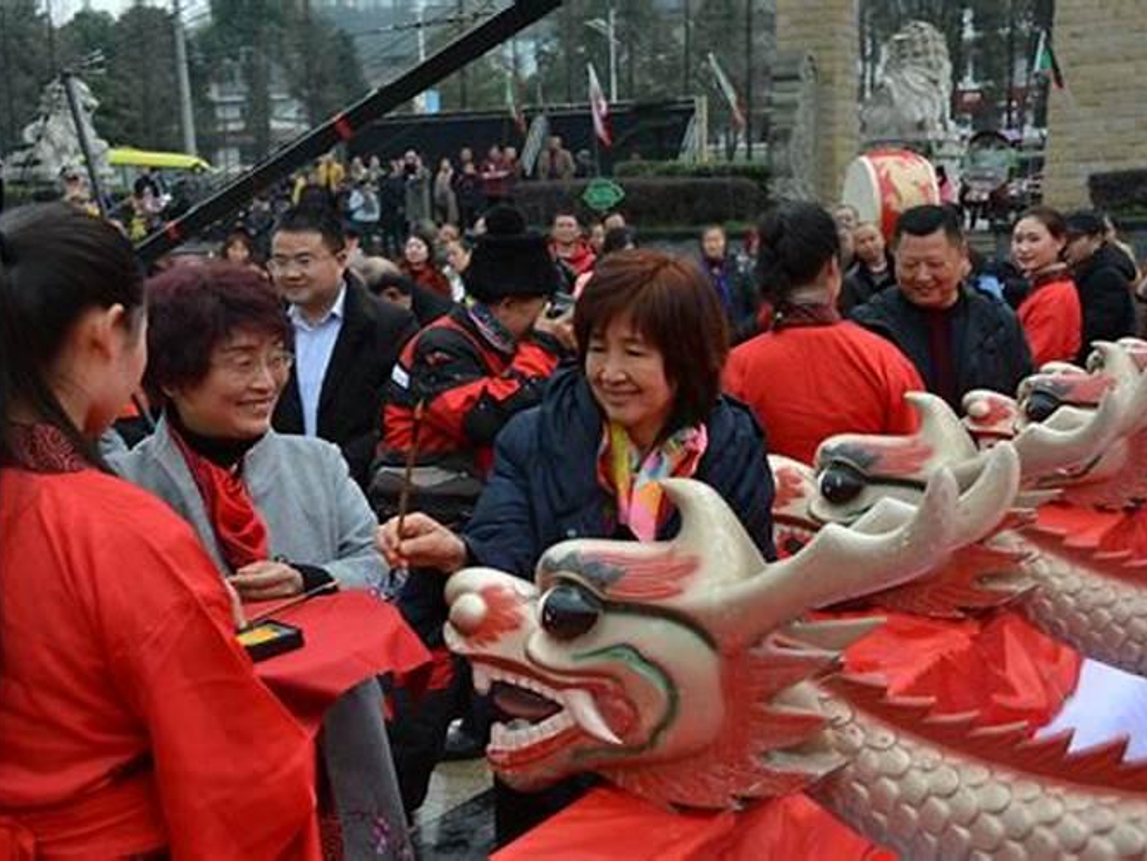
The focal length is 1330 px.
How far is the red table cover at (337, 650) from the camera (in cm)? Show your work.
Edges: (262, 681), (395, 606)
Actual span ≈ 22.3 cm
Span in pixels = √((395 - 262)² + (681 - 606)²) = 153 px
Distance from the camera = focal length × actual span / span in pixels = 1330 × 22.3 / 153 = 193.8 cm
